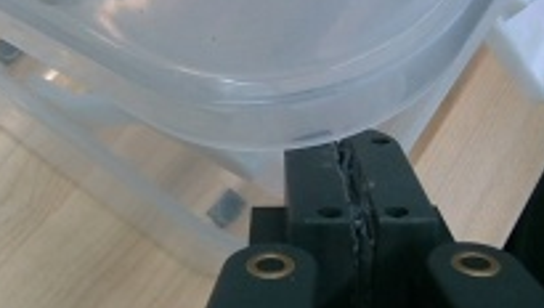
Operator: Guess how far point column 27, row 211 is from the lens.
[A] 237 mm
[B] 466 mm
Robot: [A]
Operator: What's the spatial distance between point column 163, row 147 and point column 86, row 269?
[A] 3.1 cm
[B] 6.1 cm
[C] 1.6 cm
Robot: [B]
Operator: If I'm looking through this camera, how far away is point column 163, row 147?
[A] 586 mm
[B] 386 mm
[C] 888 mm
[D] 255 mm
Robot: [D]
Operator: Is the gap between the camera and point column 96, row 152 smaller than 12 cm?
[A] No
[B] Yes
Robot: [A]
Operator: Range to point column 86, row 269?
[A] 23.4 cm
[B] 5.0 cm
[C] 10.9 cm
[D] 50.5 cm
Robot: [A]
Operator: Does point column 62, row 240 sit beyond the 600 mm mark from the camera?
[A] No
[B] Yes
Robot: [A]
